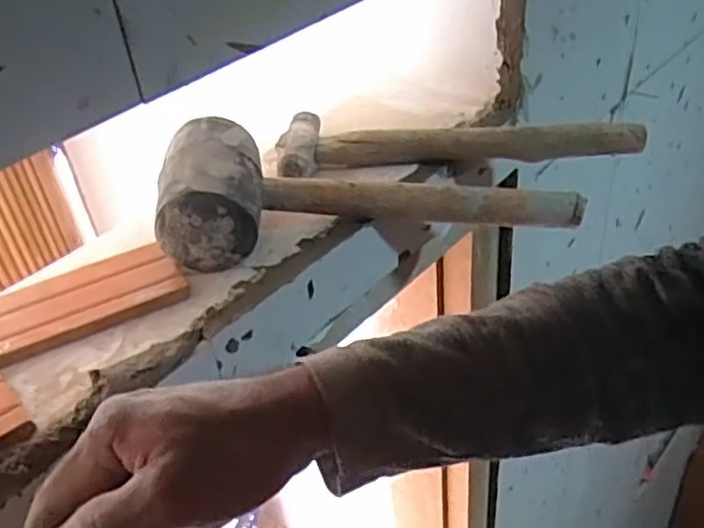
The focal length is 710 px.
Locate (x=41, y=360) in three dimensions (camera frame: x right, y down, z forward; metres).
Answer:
(-0.183, 0.057, 0.417)

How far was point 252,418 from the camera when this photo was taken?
0.30 meters

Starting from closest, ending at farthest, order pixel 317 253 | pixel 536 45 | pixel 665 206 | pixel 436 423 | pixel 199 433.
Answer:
pixel 199 433 < pixel 436 423 < pixel 317 253 < pixel 536 45 < pixel 665 206

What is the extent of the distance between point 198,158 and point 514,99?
306 mm

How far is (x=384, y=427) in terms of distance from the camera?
319mm

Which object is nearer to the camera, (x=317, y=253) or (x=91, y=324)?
(x=91, y=324)

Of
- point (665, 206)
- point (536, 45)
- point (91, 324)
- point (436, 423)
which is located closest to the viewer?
point (436, 423)

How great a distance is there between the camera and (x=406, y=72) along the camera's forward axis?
2.148 feet

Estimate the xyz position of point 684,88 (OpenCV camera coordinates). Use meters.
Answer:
(0.460, -0.243, 0.977)

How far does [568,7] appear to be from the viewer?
0.64m

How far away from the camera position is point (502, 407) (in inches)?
12.91

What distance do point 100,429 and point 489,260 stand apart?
476 millimetres

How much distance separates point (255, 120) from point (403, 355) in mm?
426

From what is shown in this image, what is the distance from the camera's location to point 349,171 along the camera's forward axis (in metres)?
0.56

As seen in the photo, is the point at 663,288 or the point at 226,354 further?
the point at 226,354

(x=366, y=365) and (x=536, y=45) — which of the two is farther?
(x=536, y=45)

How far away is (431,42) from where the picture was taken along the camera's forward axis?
63.1 centimetres

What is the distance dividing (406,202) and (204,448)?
259 mm

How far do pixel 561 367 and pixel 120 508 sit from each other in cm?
20.1

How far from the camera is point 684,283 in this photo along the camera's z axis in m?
0.34

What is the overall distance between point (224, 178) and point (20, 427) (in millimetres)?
183

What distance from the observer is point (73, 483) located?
0.989ft

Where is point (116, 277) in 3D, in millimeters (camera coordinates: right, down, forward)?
(-152, 9, 456)
